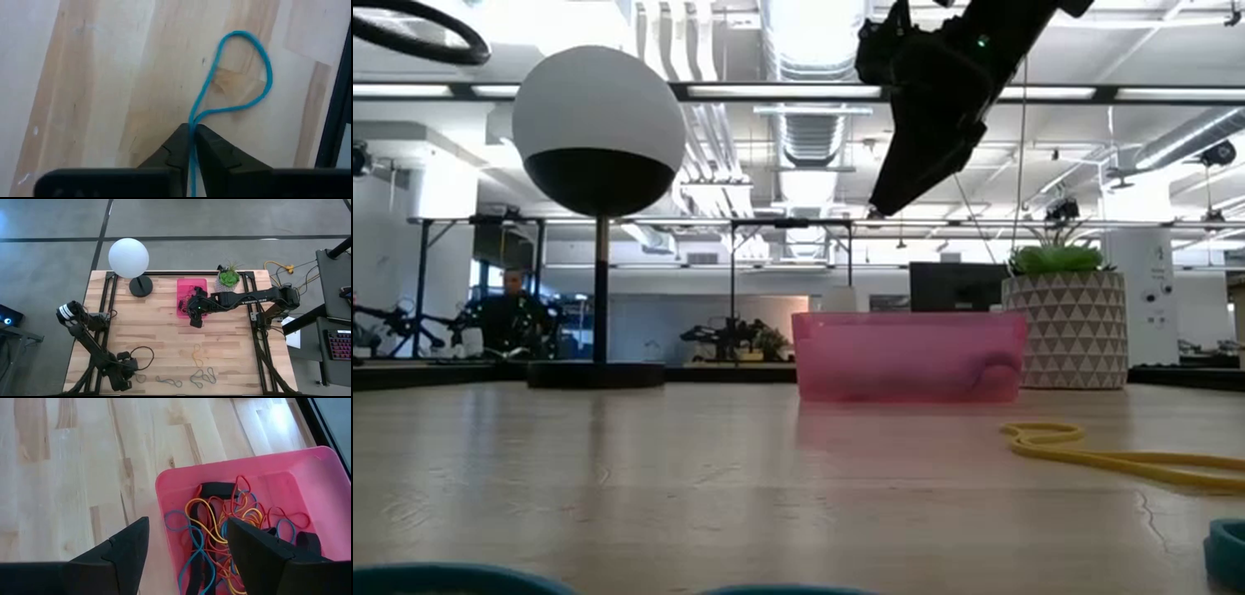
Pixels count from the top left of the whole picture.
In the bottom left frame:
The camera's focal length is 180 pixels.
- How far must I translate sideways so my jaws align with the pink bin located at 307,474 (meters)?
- 0.210 meters to the right
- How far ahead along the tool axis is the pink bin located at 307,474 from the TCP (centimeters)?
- 19.2 centimeters
